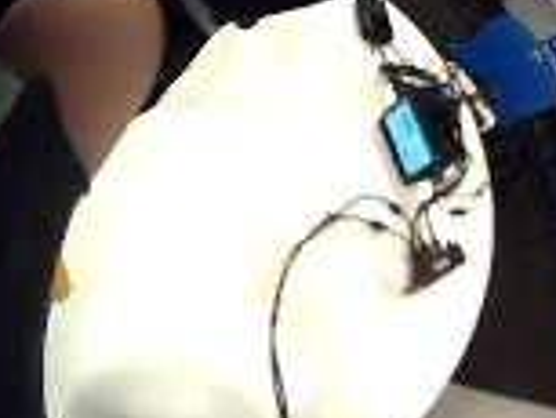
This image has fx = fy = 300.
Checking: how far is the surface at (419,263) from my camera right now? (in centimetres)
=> 40.8
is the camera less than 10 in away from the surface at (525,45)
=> no
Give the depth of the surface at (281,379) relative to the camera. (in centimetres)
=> 35.2
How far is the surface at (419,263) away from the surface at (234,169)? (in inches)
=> 12.1
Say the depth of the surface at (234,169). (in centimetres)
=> 43.2
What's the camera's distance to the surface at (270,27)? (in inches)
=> 20.4
